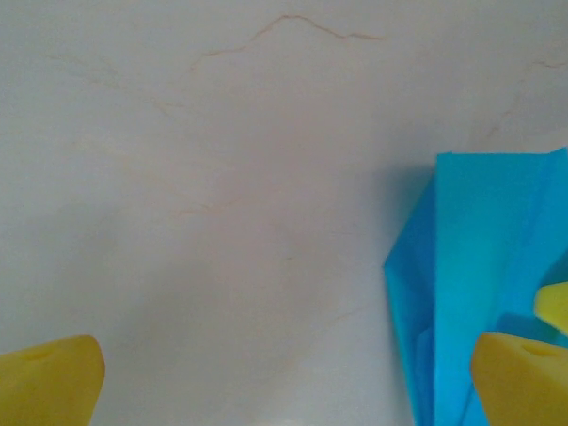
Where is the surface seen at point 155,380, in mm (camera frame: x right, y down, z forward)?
(-56, 73, 159)

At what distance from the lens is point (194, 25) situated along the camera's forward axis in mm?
173

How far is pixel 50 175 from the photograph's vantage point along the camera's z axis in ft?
0.470

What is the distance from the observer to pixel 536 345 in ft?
0.266

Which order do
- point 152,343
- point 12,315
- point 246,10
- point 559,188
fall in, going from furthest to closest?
1. point 559,188
2. point 246,10
3. point 152,343
4. point 12,315

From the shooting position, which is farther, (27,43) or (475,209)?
(475,209)

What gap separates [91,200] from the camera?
15.0 centimetres

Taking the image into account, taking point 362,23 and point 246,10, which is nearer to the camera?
point 246,10

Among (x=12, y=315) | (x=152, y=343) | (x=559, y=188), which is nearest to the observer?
(x=12, y=315)

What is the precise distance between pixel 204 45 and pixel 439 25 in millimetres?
176

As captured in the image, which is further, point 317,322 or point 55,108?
point 317,322

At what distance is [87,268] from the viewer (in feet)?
0.487

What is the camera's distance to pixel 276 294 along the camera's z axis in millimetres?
189

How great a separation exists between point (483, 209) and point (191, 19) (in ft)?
0.577

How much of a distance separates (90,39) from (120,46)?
1.2 cm

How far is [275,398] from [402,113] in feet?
0.604

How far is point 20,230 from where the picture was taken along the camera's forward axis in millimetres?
138

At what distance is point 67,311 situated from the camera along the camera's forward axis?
0.473 feet

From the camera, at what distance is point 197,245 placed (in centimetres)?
17.0

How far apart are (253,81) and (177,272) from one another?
0.101 m

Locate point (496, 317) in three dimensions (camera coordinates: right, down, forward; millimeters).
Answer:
(116, 57, 201)

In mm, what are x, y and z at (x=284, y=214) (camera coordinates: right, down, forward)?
(0, 1, 193)

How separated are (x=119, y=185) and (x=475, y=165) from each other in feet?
0.575
